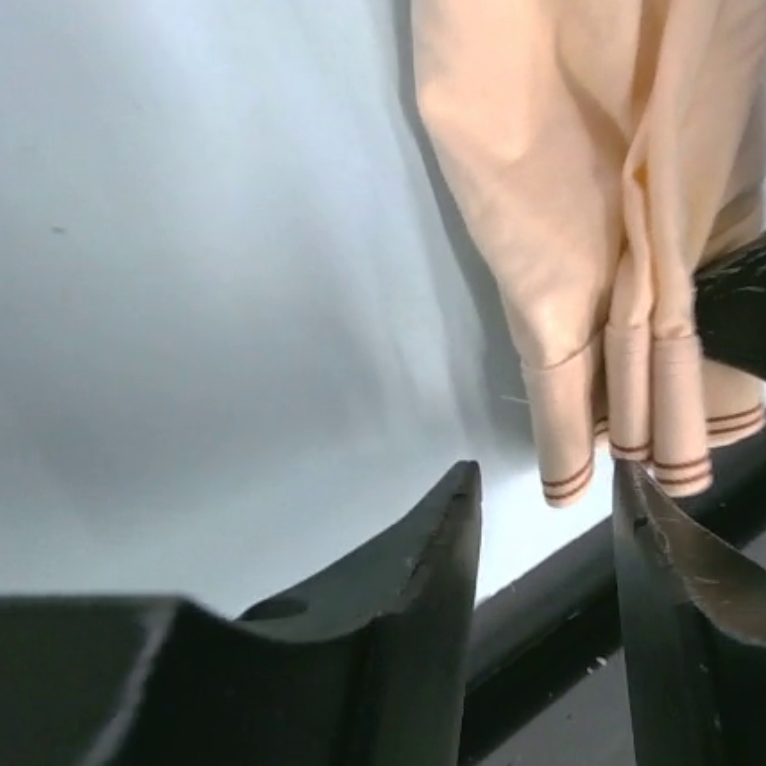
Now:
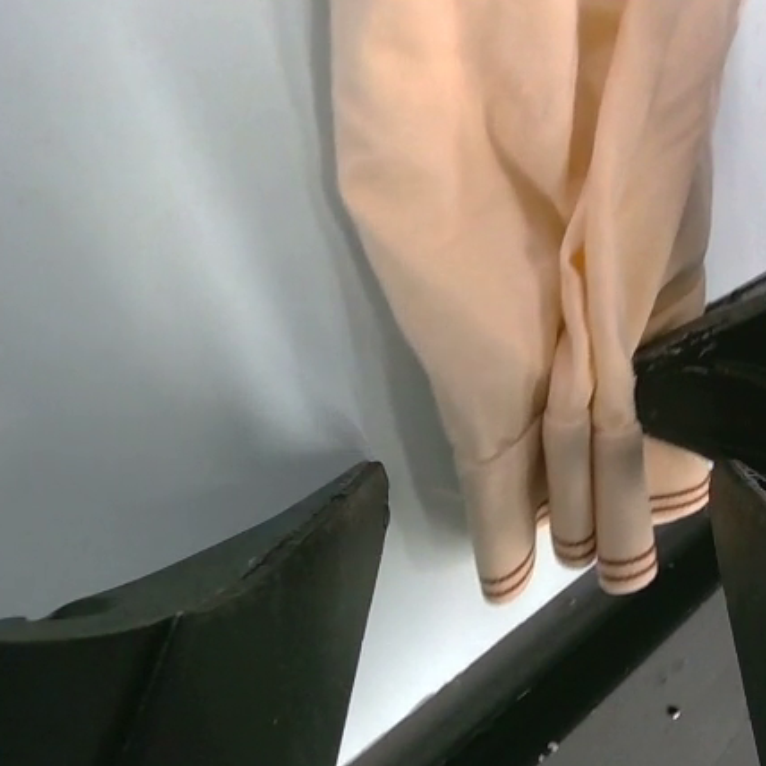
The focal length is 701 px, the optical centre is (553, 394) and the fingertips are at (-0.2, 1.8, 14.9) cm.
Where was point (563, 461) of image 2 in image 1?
[623, 370]
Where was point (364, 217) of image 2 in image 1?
[440, 136]
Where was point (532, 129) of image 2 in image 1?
[599, 51]
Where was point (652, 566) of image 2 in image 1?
[707, 474]
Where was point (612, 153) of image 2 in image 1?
[677, 69]
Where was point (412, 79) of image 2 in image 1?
[487, 1]
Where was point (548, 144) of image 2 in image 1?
[614, 65]
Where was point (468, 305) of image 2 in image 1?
[535, 214]
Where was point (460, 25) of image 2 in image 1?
out of view
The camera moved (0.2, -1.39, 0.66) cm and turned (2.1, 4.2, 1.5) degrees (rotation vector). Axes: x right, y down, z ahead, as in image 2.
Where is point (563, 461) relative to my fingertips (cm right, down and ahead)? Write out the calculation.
Match in image 1: (623, 370)
Lens distortion: small
Without the rotation = (623, 370) rotated by (-2.1, -4.2, -1.5) degrees = (571, 395)
Parallax in y = 395 - 461 = -66 px
Pixels from centre = 395 - 394 = 1 px
Depth = (focal length · move down - pixels from centre · move ahead) / parallax = (701 · (-1.39) - 1 · 0.66) / (-66) = (-974.39 - 0.66) / (-66) = -975.05 / (-66) = 14.8 cm
Right of the camera = (x - centre x) · depth / focal length = (563 - 553) · 14.8 / 701 = 0.2 cm
Down from the camera = (y - centre y) · depth / focal length = (461 - 394) · 14.8 / 701 = 1.4 cm
Offset = (right, down, depth) - fingertips = (0.2, 1.4, 14.8) - (-0.2, 1.8, 14.9) = (0.4, -0.4, -0.1) cm
Between the fingers? yes
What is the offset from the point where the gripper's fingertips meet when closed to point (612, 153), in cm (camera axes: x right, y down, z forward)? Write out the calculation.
Match in image 1: (677, 69)
Lens distortion: small
Without the rotation = (677, 69) rotated by (-2.1, -4.2, -1.5) degrees = (615, 100)
Parallax in y = 100 - 153 = -53 px
Pixels from centre = 100 - 394 = -294 px
Depth = (focal length · move down - pixels from centre · move ahead) / parallax = (701 · (-1.39) - (-294) · 0.66) / (-53) = (-974.39 - (-194.04)) / (-53) = -780.35 / (-53) = 14.7 cm
Right of the camera = (x - centre x) · depth / focal length = (612 - 553) · 14.7 / 701 = 1.2 cm
Down from the camera = (y - centre y) · depth / focal length = (153 - 394) · 14.7 / 701 = -5.1 cm
Offset = (right, down, depth) - fingertips = (1.2, -5.1, 14.7) - (-0.2, 1.8, 14.9) = (1.4, -6.9, -0.2) cm
Between the fingers? no
